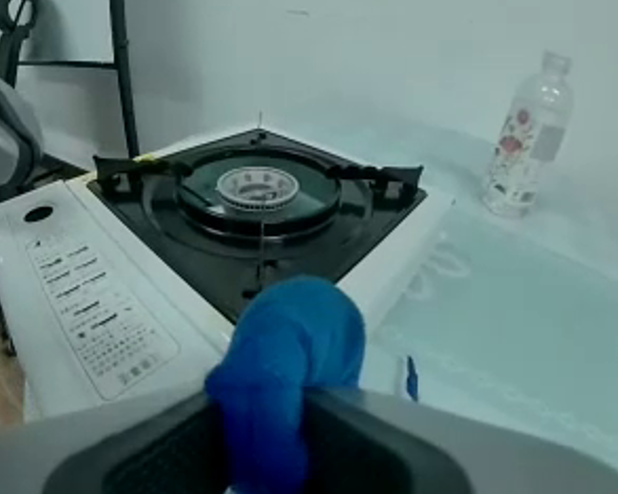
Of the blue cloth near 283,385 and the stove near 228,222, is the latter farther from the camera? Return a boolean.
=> True
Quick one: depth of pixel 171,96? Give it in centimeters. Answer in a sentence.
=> The distance from the camera to pixel 171,96 is 104.6 centimeters.
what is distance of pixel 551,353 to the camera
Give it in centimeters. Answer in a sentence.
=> Along the camera's viewing axis, pixel 551,353 is 25.2 centimeters out.
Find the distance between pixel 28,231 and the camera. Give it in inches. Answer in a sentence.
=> Pixel 28,231 is at a depth of 6.6 inches.
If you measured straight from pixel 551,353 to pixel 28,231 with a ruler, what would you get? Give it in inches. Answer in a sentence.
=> Taking depth into account, pixel 551,353 and pixel 28,231 are 17.0 inches apart.
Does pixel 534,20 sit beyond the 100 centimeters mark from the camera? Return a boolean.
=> False
